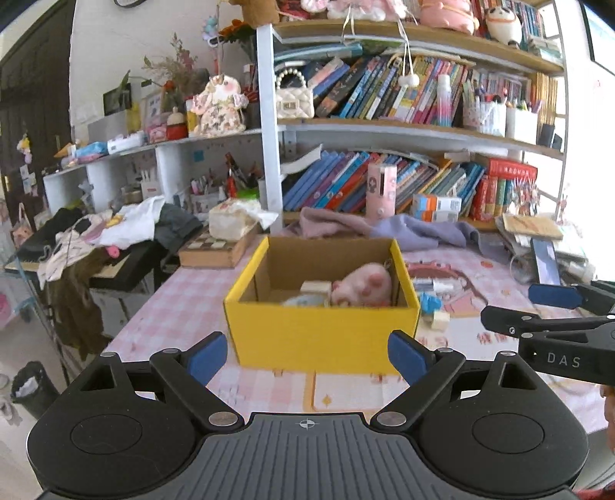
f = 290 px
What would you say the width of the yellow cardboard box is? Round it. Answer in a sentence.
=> The breadth of the yellow cardboard box is about 23 centimetres.
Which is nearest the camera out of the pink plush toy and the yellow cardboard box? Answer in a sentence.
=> Between the pink plush toy and the yellow cardboard box, the one closer to the camera is the yellow cardboard box.
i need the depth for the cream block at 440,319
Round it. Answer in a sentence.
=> In camera coordinates, the cream block at 440,319 has a depth of 43 centimetres.
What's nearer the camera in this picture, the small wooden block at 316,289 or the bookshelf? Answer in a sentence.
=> The nearer to the camera, of the small wooden block at 316,289 and the bookshelf, is the small wooden block.
